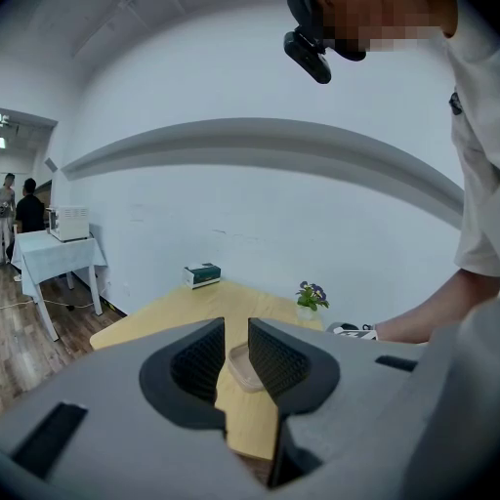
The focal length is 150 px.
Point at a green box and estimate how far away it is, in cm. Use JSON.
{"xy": [201, 276], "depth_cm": 62.2}
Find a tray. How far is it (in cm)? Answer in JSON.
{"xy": [243, 363], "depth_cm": 29.6}
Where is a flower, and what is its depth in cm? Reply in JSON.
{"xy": [312, 294], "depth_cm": 47.0}
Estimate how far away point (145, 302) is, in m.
0.988
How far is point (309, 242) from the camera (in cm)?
61.7
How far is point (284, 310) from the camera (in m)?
0.566
